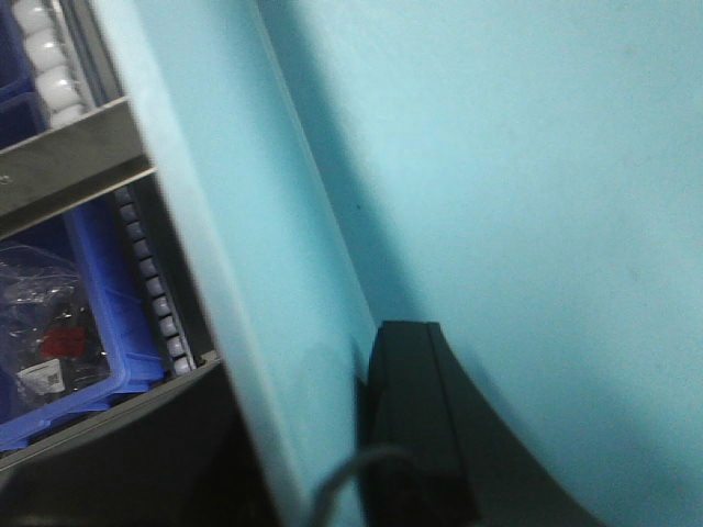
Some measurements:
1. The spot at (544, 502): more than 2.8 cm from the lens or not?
Yes
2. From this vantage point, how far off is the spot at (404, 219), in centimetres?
17 cm
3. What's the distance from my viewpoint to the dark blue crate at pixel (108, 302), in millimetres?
704 mm
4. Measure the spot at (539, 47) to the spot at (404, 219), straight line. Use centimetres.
7 cm
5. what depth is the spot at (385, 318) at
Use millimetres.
162 mm
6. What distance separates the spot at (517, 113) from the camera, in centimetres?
17 cm
